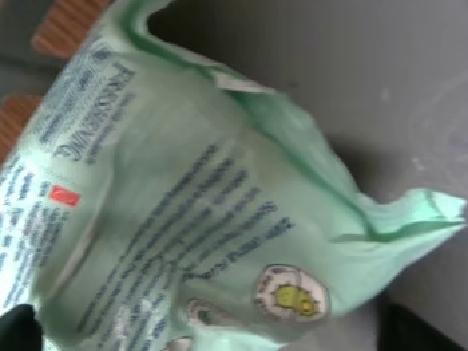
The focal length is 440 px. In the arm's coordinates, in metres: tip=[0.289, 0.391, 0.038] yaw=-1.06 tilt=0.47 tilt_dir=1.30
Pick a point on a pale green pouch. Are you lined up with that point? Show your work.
Pale green pouch: pixel (182, 229)
Spot straight below the gripper: (189, 330)
Error right in the image ≈ 0.003 m
Error up in the image ≈ 0.025 m
Image right, in the arm's axes = (cos(yaw), sin(yaw)) = (cos(-1.06), sin(-1.06)) = (0.489, -0.872)
Image up, in the arm's axes = (-sin(yaw), cos(yaw)) = (0.872, 0.489)
Move = error right × image right + error up × image up = 0.003 × (0.489, -0.872) + 0.025 × (0.872, 0.489) = (0.023, 0.010) m
Goal = tip + move = (0.289, 0.391) + (0.023, 0.010) = (0.312, 0.401) m
Distance to move = √(0.023² + 0.010²) = 0.025 m
Lined up (within 0.02 m)? 0.025 ≥ 0.02, so no
